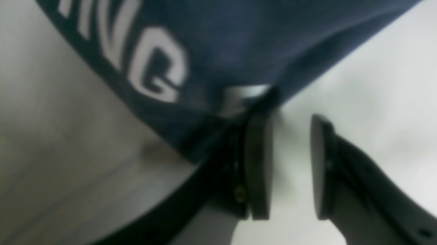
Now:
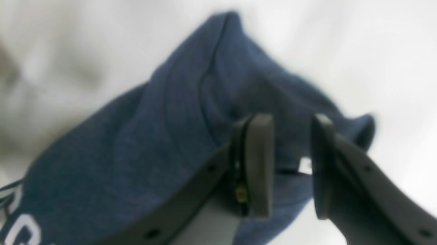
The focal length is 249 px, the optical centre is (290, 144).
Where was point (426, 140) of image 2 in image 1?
out of view
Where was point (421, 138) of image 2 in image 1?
out of view
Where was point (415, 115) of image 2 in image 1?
out of view
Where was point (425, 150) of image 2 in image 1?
out of view
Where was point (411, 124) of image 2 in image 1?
out of view
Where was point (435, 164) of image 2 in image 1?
out of view
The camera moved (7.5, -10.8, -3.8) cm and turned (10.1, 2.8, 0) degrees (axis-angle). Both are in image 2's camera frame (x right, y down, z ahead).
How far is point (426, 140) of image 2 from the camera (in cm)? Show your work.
In image 1: out of view, so can't triangulate
Depth by eye ≈ 22.2 cm
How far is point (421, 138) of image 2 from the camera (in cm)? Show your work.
In image 1: out of view, so can't triangulate
Depth by eye ≈ 22.2 cm
